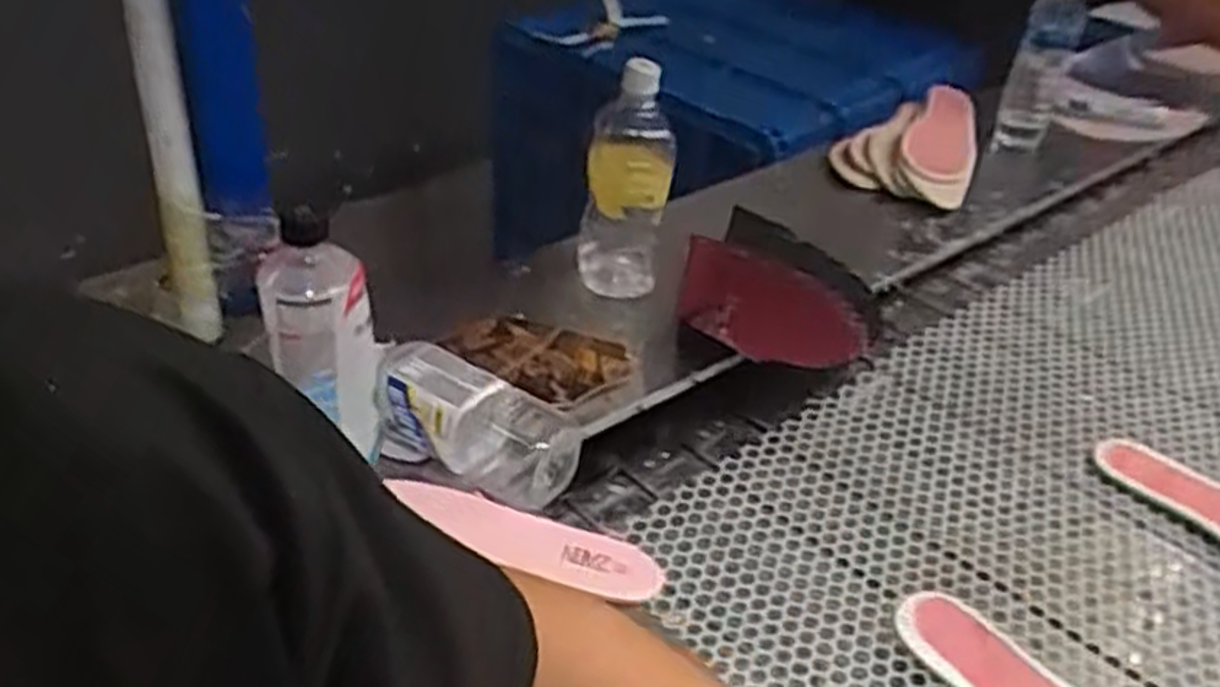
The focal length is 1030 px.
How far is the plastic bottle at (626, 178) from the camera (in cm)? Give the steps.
Endpoints: (642, 57), (611, 298)
True size: about 21.9 cm
Size in pixels = sqrt((642 - 611)^2 + (298 - 57)^2) = 243 px
Distance from the camera = focal length * true size / size in pixels = 1030 * 21.9 / 243 = 92.8 cm
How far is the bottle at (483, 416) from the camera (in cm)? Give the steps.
Endpoints: (384, 389), (577, 467)
True size: about 15.0 cm
Size in pixels = sqrt((577 - 384)^2 + (467 - 389)^2) = 208 px
Distance from the camera = focal length * true size / size in pixels = 1030 * 15.0 / 208 = 74.3 cm
